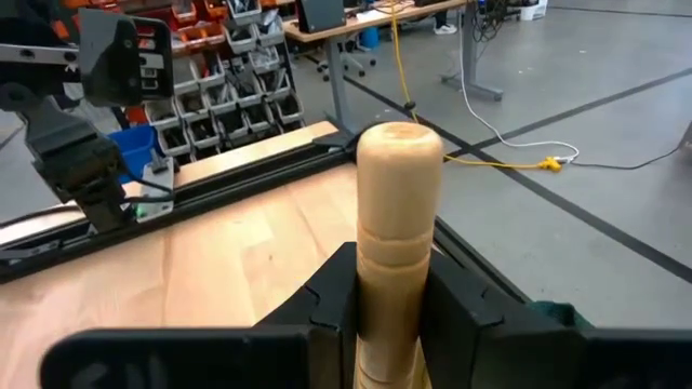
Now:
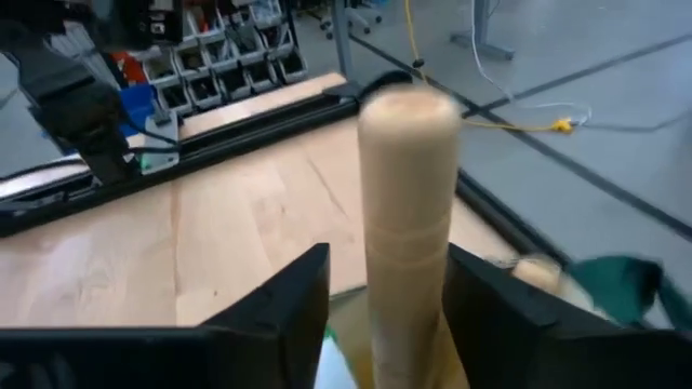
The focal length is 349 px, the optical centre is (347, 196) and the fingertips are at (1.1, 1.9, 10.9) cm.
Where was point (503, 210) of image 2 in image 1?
[472, 254]
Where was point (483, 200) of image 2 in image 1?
[456, 246]
